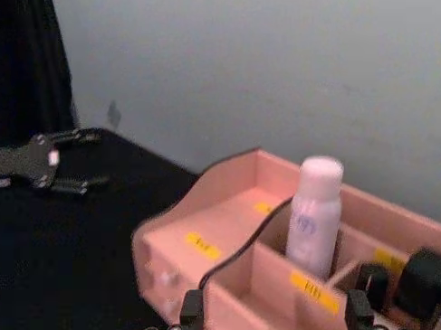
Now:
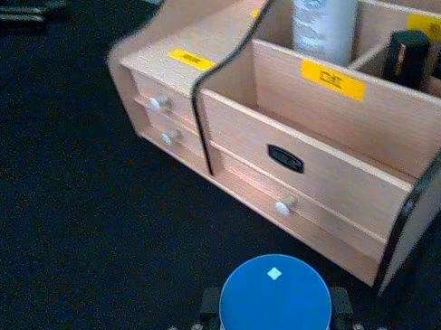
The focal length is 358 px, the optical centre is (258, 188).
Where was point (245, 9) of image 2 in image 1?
[250, 200]
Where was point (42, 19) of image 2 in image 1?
[85, 191]
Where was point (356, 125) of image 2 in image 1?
out of view
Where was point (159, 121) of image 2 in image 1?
[164, 291]
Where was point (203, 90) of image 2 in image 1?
[209, 283]
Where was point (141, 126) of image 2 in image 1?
[145, 289]
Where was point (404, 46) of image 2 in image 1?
[370, 279]
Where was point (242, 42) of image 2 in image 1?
[245, 245]
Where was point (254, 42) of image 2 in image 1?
[255, 245]
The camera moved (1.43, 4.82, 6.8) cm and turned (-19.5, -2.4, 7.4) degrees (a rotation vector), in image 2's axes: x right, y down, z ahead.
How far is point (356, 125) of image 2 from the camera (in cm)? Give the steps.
In image 1: out of view, so can't triangulate
Depth by eye ≈ 24.8 cm
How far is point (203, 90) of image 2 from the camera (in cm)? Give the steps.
In image 1: (209, 283)
Lens distortion: small
With the camera's turn undone = (209, 283) rotated by (19.5, 2.4, -7.4) degrees = (230, 163)
Disparity in y = 163 - 90 = 73 px
Pixels from centre = 163 - 188 = -25 px
Depth = (focal length × move down - pixels from centre × move ahead) / disparity = (358 × 4.82 - (-25) × 6.8) / 73 = (1725.56 - (-170)) / 73 = 1895.56 / 73 = 26.0 cm
